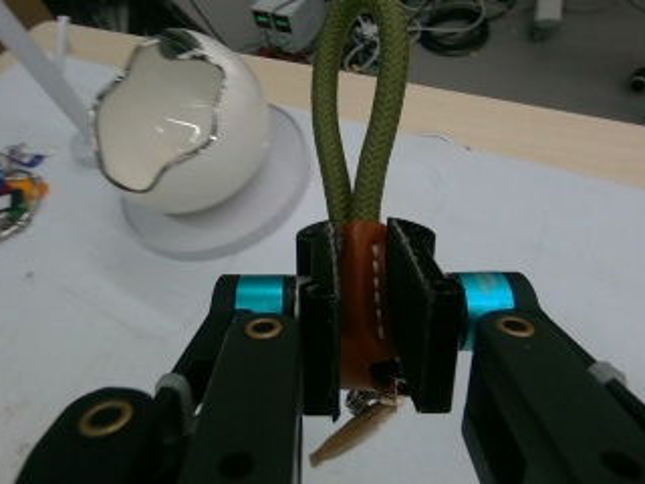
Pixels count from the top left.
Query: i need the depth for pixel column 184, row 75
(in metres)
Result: about 0.340 m
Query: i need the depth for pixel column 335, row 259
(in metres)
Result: about 0.089 m
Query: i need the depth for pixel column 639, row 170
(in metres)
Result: about 0.332 m
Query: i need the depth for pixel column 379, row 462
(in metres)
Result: about 0.247 m
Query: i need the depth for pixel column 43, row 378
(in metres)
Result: about 0.316 m
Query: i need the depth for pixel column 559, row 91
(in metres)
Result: about 1.223 m
